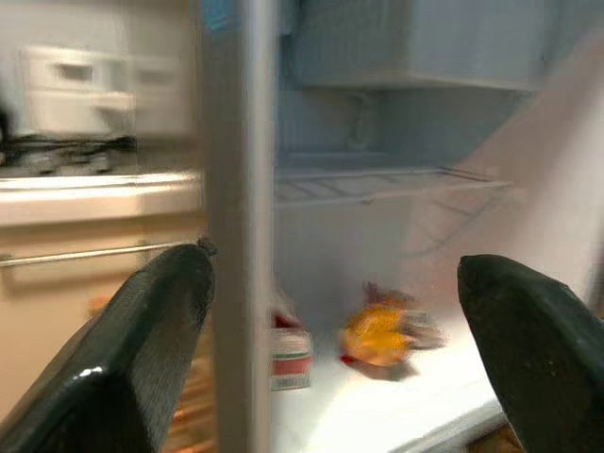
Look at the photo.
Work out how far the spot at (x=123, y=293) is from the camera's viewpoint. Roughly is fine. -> From the look of it, the spot at (x=123, y=293) is 70 millimeters from the camera.
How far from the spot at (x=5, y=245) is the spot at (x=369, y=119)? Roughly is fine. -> The Euclidean distance from the spot at (x=369, y=119) to the spot at (x=5, y=245) measures 554 millimeters.
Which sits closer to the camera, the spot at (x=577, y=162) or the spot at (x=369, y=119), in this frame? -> In the depth comparison of the spot at (x=577, y=162) and the spot at (x=369, y=119), the closer one is the spot at (x=577, y=162).
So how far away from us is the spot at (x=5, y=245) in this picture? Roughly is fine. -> From where the picture was taken, the spot at (x=5, y=245) is about 545 millimeters away.
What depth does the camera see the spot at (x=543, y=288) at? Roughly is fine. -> From the viewpoint of this photo, the spot at (x=543, y=288) is 73 millimeters away.
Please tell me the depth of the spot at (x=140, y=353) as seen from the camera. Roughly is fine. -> Measured from the camera, the spot at (x=140, y=353) is 61 millimeters away.
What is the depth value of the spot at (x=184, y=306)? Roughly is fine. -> The camera is separated from the spot at (x=184, y=306) by 79 millimeters.
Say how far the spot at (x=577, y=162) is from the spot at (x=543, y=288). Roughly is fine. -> The segment joining the spot at (x=577, y=162) and the spot at (x=543, y=288) has a length of 363 millimeters.
